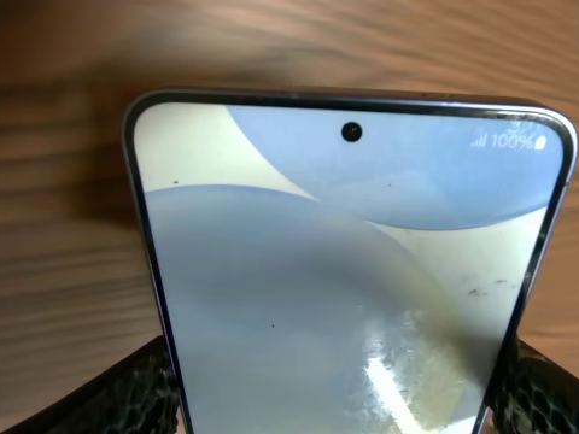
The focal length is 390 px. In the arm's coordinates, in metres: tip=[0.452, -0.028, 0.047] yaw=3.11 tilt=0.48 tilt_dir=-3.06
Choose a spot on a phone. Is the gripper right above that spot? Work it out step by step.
Phone: at (349, 210)
Going straight down, the gripper lands at: (339, 356)
Gap right in the picture: about -0.002 m
Gap up in the picture: about 0.042 m
Picture right, in the arm's axes = (cos(yaw), sin(yaw)) = (cos(3.11), sin(3.11)) = (-1.000, 0.032)
Picture up, in the arm's axes = (-sin(yaw), cos(yaw)) = (-0.032, -1.000)
Move = gap right * picture right + gap up * picture up = -0.002 * (-1.000, 0.032) + 0.042 * (-0.032, -1.000) = (0.001, -0.042) m
Target = tip + move = (0.452, -0.028) + (0.001, -0.042) = (0.453, -0.070) m
Length of the move = sqrt(0.001^2 + (-0.042)^2) = 0.042 m
Lined up (within 0.02 m)? 0.042 >= 0.02, so no
